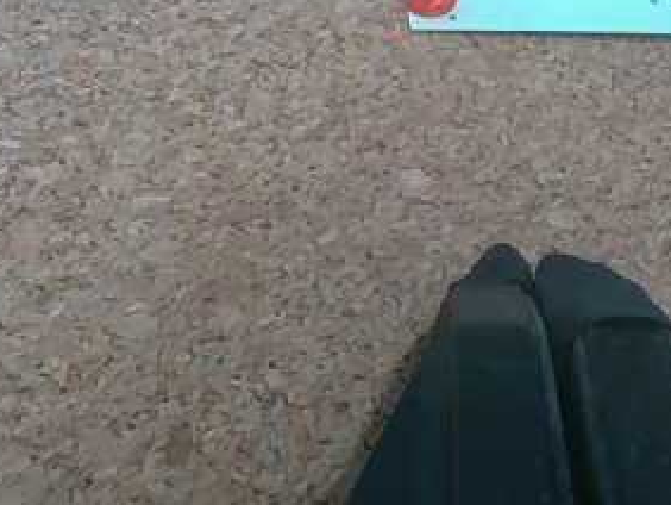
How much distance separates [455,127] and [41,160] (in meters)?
0.051

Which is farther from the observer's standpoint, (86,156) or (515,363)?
(86,156)

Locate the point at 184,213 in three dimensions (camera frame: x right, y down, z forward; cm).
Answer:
(-1.7, -0.5, 11.1)

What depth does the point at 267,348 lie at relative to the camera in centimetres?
10.1

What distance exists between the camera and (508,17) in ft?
0.447

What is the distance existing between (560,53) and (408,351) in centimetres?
5.6

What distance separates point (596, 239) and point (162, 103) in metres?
0.057

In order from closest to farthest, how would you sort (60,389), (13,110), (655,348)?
(655,348), (60,389), (13,110)

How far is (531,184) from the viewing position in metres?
0.117

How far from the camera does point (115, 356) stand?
0.100 metres

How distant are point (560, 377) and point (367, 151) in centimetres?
5.1

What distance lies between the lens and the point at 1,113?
0.118 meters

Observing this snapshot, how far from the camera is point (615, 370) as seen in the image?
0.071 m

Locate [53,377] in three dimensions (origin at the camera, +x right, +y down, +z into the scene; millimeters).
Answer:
(-28, 12, 98)

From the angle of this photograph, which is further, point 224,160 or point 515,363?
point 224,160

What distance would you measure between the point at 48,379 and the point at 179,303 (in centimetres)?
1.5

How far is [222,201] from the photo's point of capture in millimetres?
112

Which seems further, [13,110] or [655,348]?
[13,110]

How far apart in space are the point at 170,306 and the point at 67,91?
0.115 ft

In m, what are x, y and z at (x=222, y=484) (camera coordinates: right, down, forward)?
(-0.010, 0.022, 0.092)

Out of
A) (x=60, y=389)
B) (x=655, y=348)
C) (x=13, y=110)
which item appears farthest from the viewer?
(x=13, y=110)

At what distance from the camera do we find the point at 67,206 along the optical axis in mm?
111

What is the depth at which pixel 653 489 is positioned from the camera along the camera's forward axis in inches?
2.41
